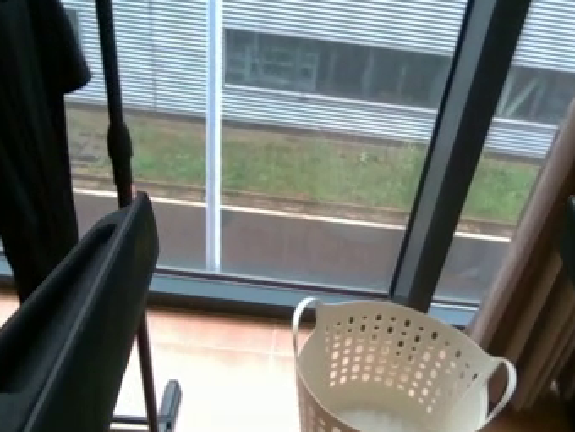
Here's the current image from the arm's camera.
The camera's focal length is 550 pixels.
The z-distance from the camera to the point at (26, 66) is 0.708 metres.
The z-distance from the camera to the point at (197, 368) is 1.386 metres.
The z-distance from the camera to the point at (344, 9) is 1.191 metres.
